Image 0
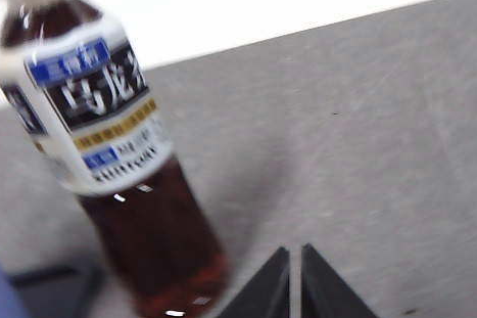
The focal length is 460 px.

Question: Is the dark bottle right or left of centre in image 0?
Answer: left

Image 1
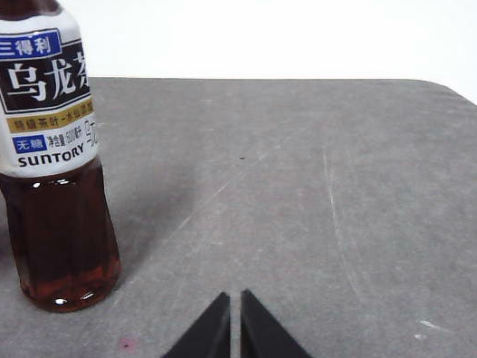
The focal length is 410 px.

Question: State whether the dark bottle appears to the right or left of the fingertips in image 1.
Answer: left

